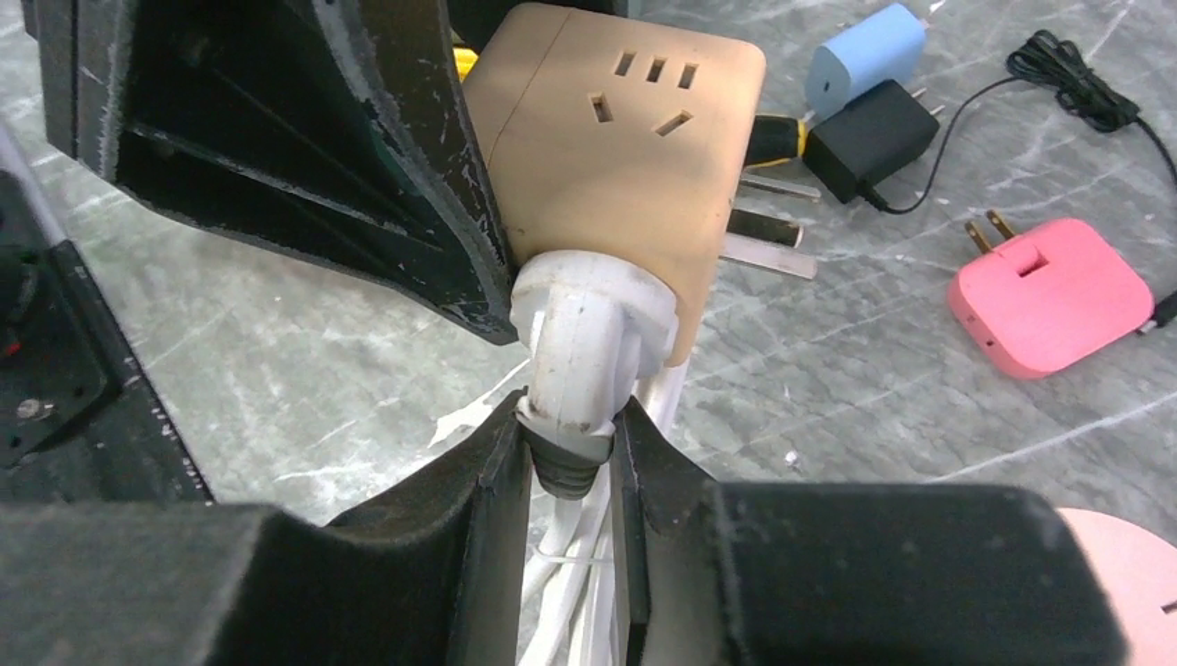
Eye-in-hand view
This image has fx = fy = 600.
(1) Rotating the picture 90 degrees counterclockwise, which would sit farther left, the plug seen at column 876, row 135 or the pink square adapter?
a) the plug
b) the pink square adapter
Solution: a
(2) If this photo were placed immediately to the left of another photo, would the pink square adapter be closer to the join than to this photo's outer edge?
a) yes
b) no
Solution: a
